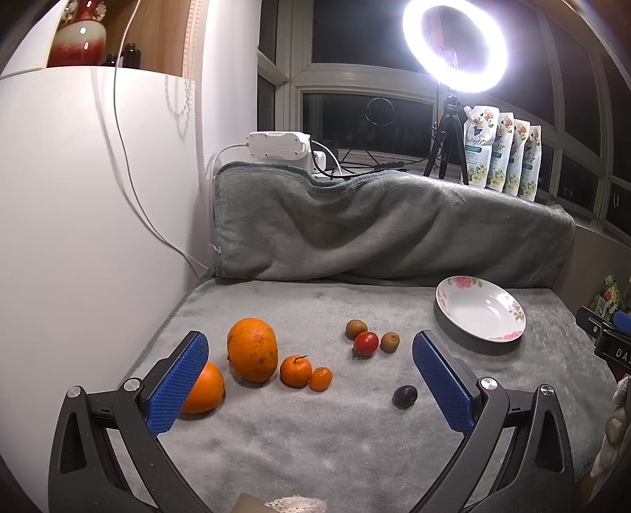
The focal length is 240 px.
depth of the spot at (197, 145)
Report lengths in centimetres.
around 38.5 cm

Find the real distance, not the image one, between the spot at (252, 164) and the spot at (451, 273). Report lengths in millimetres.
around 434 mm

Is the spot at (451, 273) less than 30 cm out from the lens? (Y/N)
N

